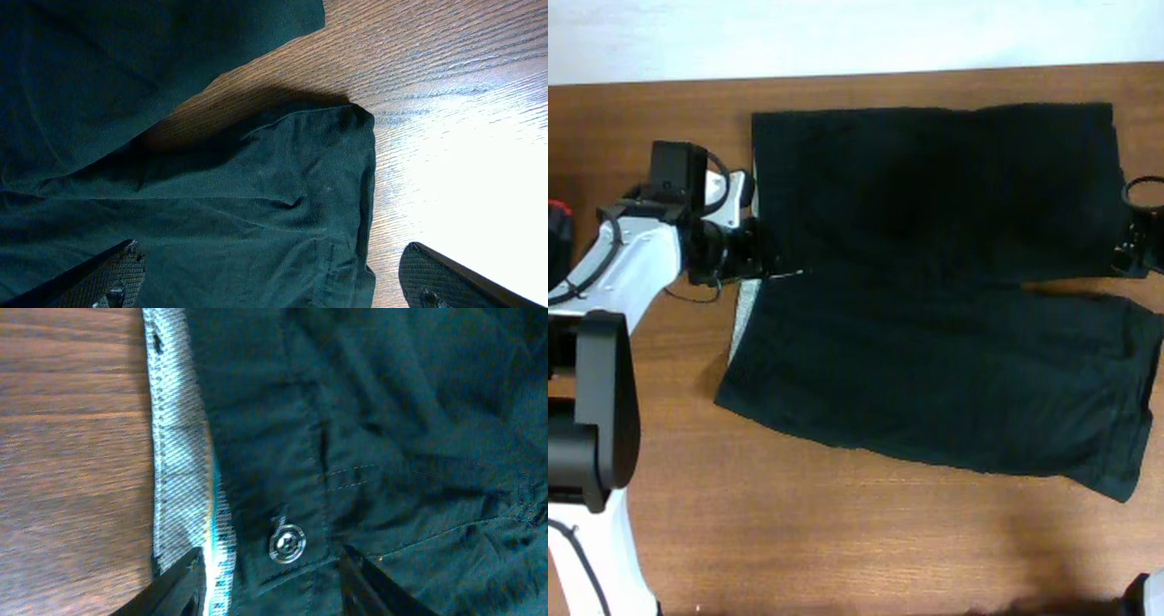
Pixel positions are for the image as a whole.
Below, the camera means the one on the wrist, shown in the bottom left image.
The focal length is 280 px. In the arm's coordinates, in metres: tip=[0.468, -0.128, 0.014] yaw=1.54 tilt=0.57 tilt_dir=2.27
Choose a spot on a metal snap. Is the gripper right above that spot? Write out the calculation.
Metal snap: pixel (286, 543)
Where the gripper would land: (259, 548)
Gap right in the image ~ 0.012 m
Gap up in the image ~ -0.001 m
Image right, in the arm's axes = (cos(yaw), sin(yaw)) = (cos(1.54), sin(1.54)) = (0.031, 1.000)
Image up, in the arm's axes = (-sin(yaw), cos(yaw)) = (-1.000, 0.031)
Move = gap right * image right + gap up * image up = 0.012 * (0.031, 1.000) + (-0.001) * (-1.000, 0.031) = (0.001, 0.012) m
Goal = tip + move = (0.468, -0.128) + (0.001, 0.012) = (0.469, -0.116) m
Distance to move = sqrt(0.001**2 + 0.012**2) = 0.012 m
Lined up (within 0.02 m)? 0.012 < 0.02, so yes
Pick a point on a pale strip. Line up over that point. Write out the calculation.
Pale strip: pixel (174, 462)
Where the gripper would land: (259, 548)
Gap right in the image ~ -0.029 m
Gap up in the image ~ 0.033 m
Image right, in the arm's axes = (cos(yaw), sin(yaw)) = (cos(1.54), sin(1.54)) = (0.031, 1.000)
Image up, in the arm's axes = (-sin(yaw), cos(yaw)) = (-1.000, 0.031)
Move = gap right * image right + gap up * image up = -0.029 * (0.031, 1.000) + 0.033 * (-1.000, 0.031) = (-0.034, -0.028) m
Goal = tip + move = (0.468, -0.128) + (-0.034, -0.028) = (0.434, -0.156) m
Distance to move = sqrt((-0.034)**2 + (-0.028)**2) = 0.044 m
Lined up already (within 0.02 m)? 0.044 >= 0.02, so no
